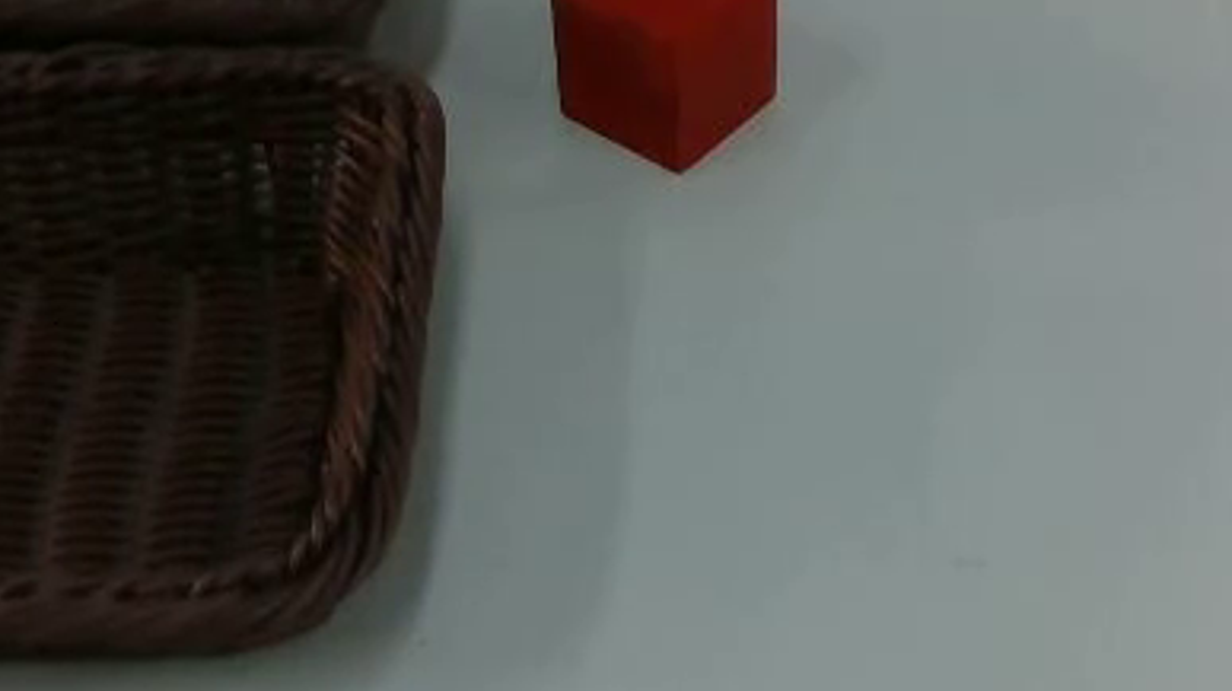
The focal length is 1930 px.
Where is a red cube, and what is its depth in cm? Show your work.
Position in the image: (666, 42)
Opposite edges: (555, 42), (778, 42)
Size in the image = 778 − 555 = 223 px
Real size ≈ 6.8 cm
Depth = focal length × real size ÷ size in the image = 1930 × 6.8 ÷ 223 = 58.9 cm
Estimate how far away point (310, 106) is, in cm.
52.8
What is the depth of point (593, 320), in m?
0.55
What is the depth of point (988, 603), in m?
0.48
